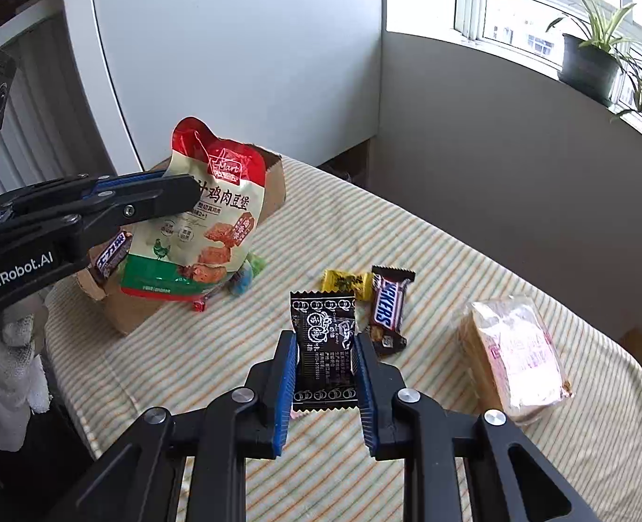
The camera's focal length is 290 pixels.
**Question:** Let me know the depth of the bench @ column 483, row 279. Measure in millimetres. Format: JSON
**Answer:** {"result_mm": 248}

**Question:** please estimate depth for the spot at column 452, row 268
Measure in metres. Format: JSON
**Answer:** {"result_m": 0.259}

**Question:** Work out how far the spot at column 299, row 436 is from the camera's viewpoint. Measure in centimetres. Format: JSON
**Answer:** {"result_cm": 17.1}

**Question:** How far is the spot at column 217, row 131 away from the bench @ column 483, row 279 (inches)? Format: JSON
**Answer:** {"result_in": 17.5}

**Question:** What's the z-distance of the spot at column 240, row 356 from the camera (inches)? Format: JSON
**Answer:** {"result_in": 8.3}

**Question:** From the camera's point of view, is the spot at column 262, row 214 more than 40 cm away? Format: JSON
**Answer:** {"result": false}

